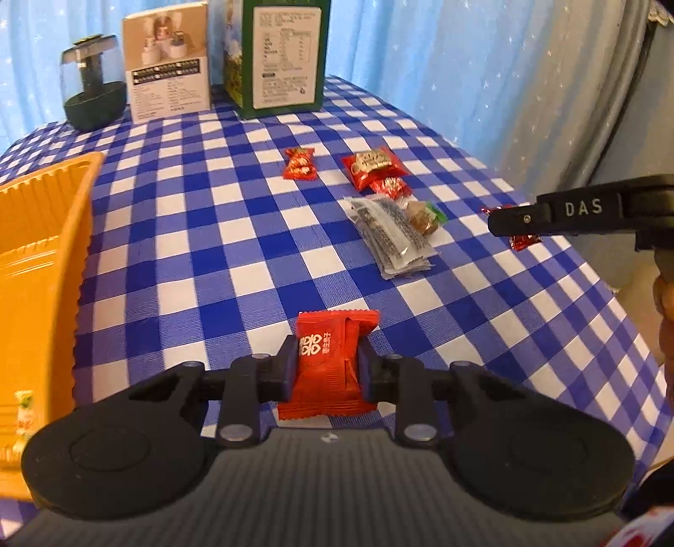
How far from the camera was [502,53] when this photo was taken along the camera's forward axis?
631mm

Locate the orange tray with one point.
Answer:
[46,236]

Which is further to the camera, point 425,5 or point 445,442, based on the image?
point 425,5

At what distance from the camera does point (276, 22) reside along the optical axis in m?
0.31

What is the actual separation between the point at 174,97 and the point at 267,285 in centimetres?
38.1

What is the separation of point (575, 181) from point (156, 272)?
50.08 inches

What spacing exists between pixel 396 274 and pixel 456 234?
9.3 centimetres

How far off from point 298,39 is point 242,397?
0.43 m

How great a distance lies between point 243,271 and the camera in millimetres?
224

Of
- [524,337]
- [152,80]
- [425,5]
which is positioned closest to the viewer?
[524,337]

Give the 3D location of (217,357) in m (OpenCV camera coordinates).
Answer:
(-0.067, 0.055, 0.176)

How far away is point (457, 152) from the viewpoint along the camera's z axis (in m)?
0.40

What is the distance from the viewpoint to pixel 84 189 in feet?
0.58

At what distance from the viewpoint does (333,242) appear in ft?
0.83

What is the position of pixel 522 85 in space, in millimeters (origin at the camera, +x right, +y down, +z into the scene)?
(618, -575, 734)

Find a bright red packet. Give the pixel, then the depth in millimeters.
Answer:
(329, 366), 133 millimeters

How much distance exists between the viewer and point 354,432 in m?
0.06

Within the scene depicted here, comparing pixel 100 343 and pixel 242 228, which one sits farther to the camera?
pixel 242 228

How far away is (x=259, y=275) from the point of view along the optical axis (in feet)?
0.73
